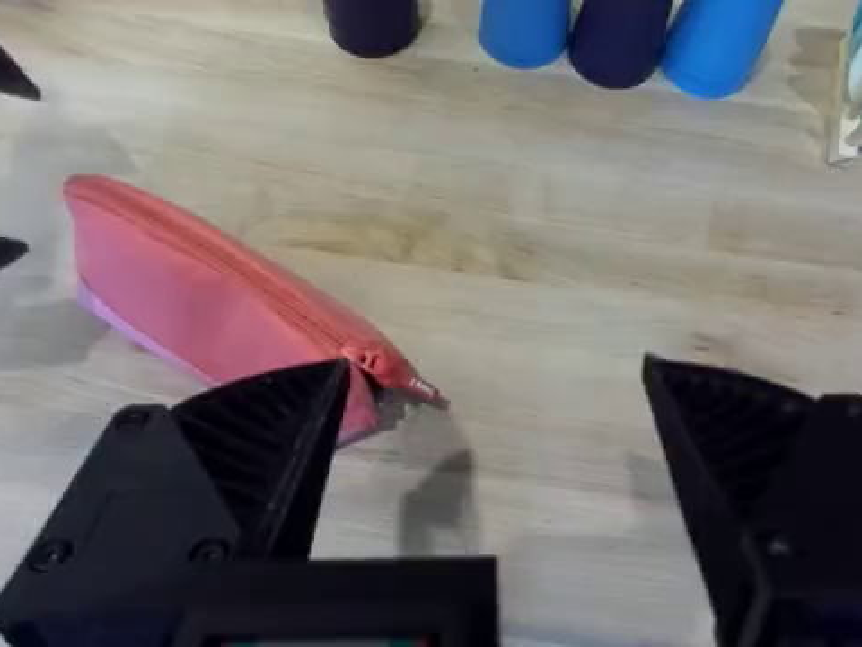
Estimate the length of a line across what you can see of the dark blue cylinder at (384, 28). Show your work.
True size ~ 7.0 cm
Endpoints: (329, 28), (419, 28)
Size in pixels = 419 - 329 = 90 px
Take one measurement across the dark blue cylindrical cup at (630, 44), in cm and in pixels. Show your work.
True size ~ 7.1 cm
Endpoints: (570, 44), (663, 44)
Size in pixels = 663 - 570 = 93 px
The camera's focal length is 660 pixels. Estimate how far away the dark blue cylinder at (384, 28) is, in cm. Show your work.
Distance from the camera = focal length * true size / size in pixels = 660 * 7.0 / 90 = 51.3 cm
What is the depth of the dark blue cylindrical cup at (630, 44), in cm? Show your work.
Distance from the camera = focal length * true size / size in pixels = 660 * 7.1 / 93 = 50.4 cm
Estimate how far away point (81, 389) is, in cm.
42.4
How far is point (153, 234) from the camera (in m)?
0.365
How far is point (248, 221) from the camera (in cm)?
47.0
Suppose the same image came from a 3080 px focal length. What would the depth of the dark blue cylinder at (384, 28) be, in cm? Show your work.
Distance from the camera = focal length * true size / size in pixels = 3080 * 7.0 / 90 = 239.6 cm
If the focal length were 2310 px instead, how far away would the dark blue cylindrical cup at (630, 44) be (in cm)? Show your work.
Distance from the camera = focal length * true size / size in pixels = 2310 * 7.1 / 93 = 176.4 cm
